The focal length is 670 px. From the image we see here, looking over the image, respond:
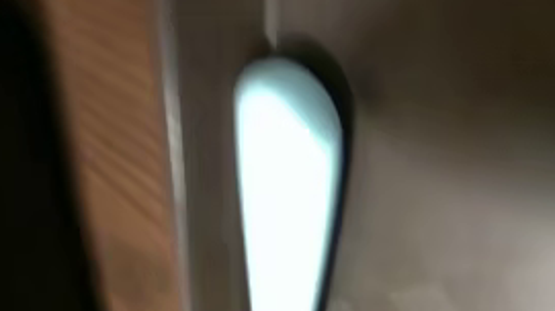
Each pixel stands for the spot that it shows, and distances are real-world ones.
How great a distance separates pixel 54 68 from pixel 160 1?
5.8cm

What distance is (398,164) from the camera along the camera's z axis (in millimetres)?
109

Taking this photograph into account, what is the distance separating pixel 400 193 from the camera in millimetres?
111

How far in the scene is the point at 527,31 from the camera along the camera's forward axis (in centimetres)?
8.4

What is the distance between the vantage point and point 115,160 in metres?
0.176

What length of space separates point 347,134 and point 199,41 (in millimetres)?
38

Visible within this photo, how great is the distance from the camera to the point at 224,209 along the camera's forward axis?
0.498 feet

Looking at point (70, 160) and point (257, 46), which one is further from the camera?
point (70, 160)

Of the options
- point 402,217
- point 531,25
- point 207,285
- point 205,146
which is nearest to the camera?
point 531,25

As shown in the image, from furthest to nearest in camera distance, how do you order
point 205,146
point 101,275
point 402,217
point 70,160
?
point 101,275
point 70,160
point 205,146
point 402,217

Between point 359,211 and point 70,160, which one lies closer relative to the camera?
point 359,211

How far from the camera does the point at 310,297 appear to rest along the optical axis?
0.449ft

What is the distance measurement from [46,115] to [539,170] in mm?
144

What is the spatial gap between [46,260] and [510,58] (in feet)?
0.549

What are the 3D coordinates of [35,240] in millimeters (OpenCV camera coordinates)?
(-76, 27, 203)

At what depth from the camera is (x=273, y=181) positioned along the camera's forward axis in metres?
0.126

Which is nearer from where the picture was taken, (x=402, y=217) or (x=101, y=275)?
(x=402, y=217)

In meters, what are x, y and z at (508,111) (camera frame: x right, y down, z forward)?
(0.030, -0.006, 0.091)

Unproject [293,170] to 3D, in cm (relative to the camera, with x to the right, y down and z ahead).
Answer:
(0.3, 0.3, 12.1)

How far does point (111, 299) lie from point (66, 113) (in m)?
0.073

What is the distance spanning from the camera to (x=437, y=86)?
97 millimetres

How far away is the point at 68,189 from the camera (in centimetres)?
20.6

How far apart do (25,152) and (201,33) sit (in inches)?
3.44
